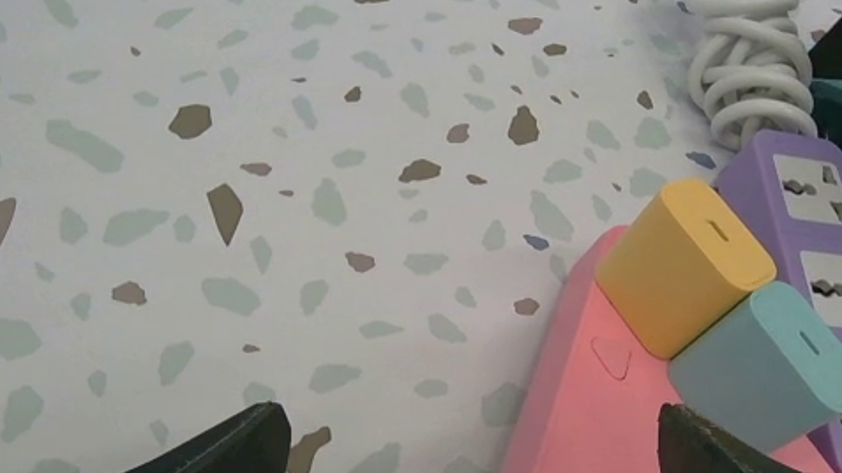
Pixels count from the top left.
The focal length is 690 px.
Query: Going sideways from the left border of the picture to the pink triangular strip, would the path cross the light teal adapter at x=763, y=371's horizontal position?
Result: No.
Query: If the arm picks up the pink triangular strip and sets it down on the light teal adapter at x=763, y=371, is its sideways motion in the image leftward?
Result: No.
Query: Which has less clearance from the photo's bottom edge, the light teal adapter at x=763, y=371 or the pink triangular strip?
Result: The pink triangular strip.
